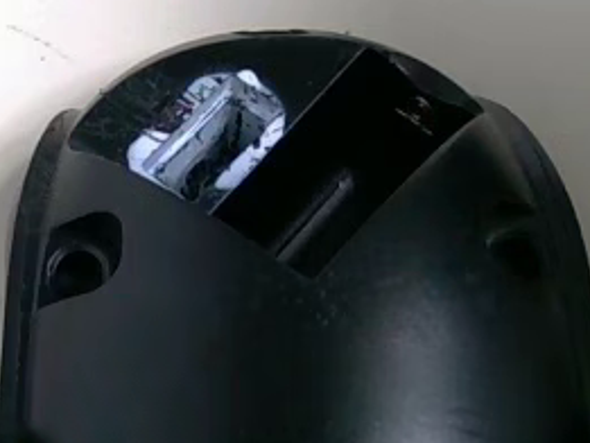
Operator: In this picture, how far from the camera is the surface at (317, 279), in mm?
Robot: 83
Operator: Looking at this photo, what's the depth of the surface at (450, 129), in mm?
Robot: 100
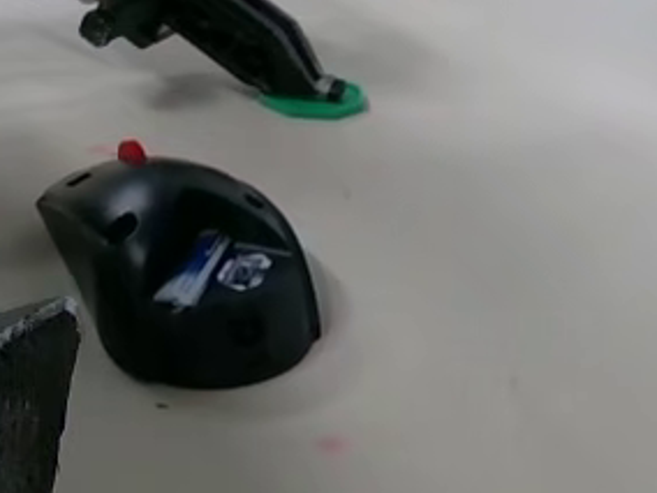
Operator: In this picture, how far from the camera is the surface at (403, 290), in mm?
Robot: 272
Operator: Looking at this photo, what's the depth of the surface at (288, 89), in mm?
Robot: 390
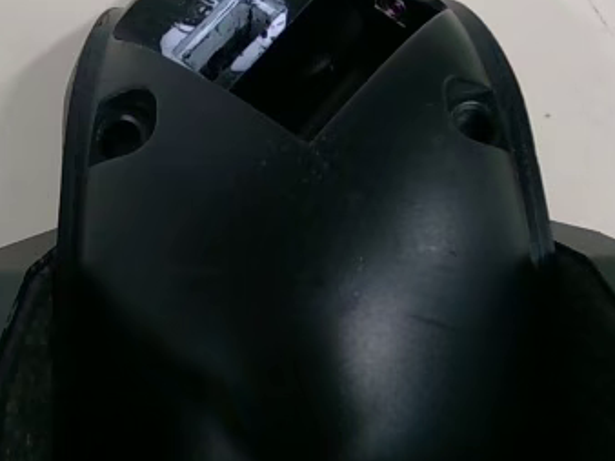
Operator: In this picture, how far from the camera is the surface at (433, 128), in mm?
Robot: 85
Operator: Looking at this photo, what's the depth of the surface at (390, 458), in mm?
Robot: 75
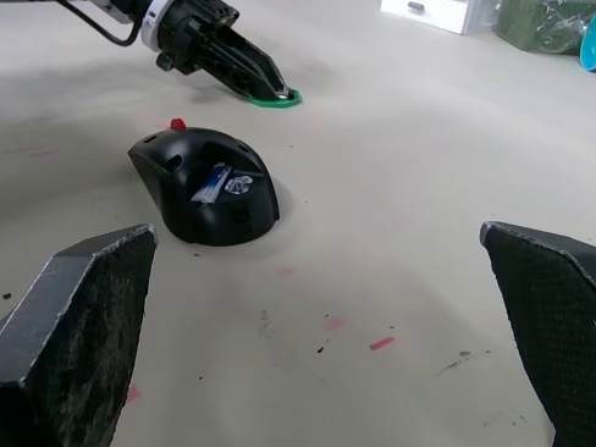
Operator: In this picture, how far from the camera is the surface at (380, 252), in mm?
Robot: 237
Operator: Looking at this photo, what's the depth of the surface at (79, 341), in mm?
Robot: 65
